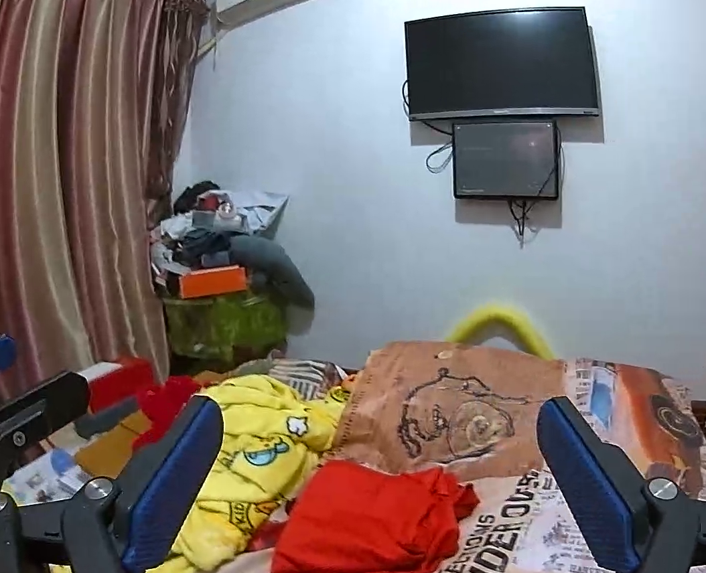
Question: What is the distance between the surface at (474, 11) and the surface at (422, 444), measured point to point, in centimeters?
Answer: The actual distance between the surface at (474, 11) and the surface at (422, 444) is close to 154.3 centimeters.

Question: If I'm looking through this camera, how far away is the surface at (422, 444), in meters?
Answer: The surface at (422, 444) sits 0.701 meters from the camera.

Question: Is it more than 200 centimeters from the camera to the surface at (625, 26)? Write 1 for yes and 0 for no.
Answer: 0

